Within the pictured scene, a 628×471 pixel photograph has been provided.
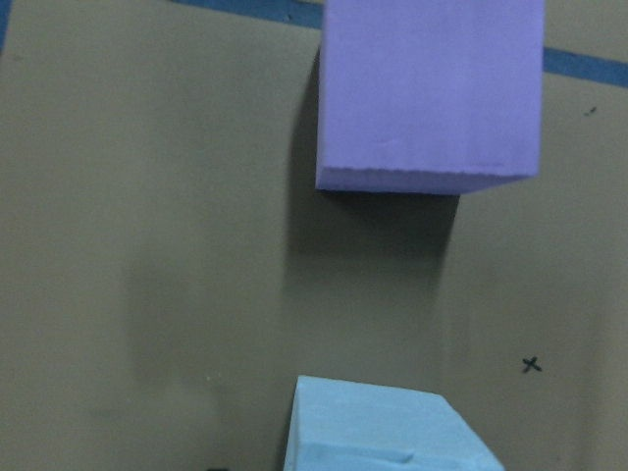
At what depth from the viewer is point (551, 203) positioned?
7.41 inches

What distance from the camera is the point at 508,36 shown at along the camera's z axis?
12.7cm

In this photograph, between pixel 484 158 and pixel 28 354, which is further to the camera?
pixel 28 354

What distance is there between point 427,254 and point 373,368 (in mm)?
52

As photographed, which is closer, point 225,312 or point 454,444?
point 454,444

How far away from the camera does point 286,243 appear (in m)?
0.184

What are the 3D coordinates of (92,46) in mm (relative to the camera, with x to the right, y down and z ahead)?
(-89, -75, 181)

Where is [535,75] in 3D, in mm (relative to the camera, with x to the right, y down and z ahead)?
(62, -45, 127)

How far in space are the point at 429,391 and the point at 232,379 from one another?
8.1 cm

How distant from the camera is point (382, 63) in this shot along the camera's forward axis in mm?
126

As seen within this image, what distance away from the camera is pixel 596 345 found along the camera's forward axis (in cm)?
18.9

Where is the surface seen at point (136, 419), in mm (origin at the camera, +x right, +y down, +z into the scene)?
(-72, 74, 182)

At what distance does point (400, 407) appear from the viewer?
162mm

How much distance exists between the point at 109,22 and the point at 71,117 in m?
0.041

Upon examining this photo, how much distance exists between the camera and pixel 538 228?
188mm

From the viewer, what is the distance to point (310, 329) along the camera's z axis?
18.5cm

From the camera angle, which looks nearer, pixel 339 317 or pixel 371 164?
pixel 371 164

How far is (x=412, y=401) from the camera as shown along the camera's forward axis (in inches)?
6.75

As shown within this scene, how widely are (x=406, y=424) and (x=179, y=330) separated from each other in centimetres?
9.4

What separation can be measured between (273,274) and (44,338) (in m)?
0.094
